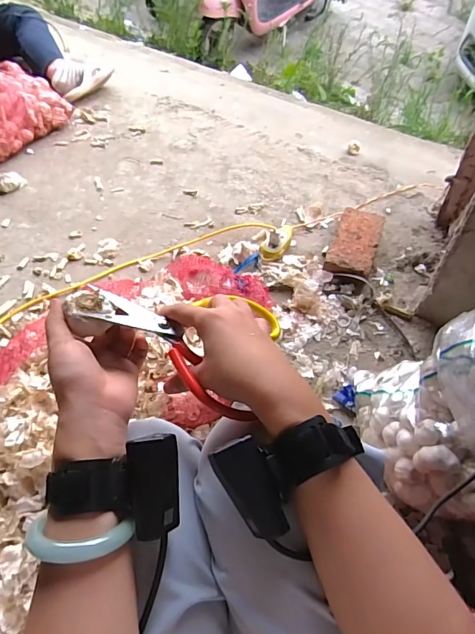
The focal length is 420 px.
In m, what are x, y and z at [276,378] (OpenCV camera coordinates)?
(0.029, 0.045, 0.315)

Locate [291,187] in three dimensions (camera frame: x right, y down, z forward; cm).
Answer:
(16.1, -38.3, 125.8)

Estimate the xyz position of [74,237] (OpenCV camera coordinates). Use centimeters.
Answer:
(-44.5, -21.8, 116.6)

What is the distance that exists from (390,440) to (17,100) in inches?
57.47

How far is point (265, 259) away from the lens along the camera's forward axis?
1.083 meters

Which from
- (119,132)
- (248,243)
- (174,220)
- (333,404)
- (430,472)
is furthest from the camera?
(119,132)

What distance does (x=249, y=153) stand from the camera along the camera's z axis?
136.4 centimetres

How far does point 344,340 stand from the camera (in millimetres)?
950

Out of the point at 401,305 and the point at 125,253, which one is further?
the point at 125,253

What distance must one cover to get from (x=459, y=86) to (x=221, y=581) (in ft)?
7.991

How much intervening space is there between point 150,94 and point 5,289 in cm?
97.3

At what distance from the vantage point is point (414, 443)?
63.8 cm

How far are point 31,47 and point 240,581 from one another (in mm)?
1951

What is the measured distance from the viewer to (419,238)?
1.113 m

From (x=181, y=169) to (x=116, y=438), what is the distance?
1157 millimetres

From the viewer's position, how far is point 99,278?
1.072 metres

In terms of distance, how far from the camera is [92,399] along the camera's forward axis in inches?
12.82

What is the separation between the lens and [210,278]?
1.052 metres

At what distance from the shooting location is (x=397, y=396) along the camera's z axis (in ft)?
2.356

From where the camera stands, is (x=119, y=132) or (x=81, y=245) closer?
(x=81, y=245)

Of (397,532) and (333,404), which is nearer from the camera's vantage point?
(397,532)

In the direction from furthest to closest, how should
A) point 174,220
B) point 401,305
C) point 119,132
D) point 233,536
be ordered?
point 119,132, point 174,220, point 401,305, point 233,536

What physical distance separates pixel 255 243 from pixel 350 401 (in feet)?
1.581
